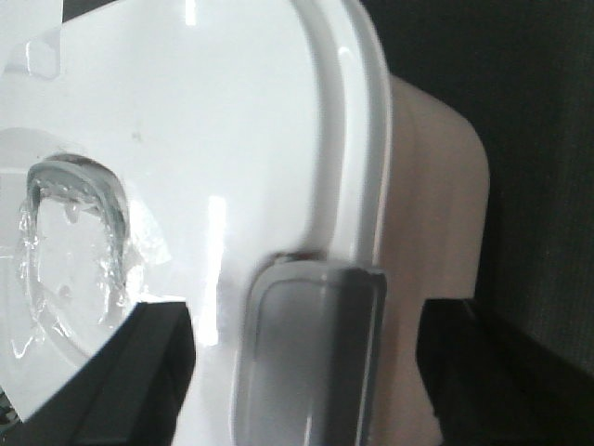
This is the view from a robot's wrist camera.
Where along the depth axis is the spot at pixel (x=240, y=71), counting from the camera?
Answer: 13.0 centimeters
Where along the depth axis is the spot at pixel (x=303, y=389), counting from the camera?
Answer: 10.7 centimeters
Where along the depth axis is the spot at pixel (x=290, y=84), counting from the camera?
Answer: 11.6 centimeters
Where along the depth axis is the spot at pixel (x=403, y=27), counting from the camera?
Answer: 26.5 centimeters
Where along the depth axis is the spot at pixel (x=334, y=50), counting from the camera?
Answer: 11.2 centimeters
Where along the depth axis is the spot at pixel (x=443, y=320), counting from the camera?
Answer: 9.9 centimeters
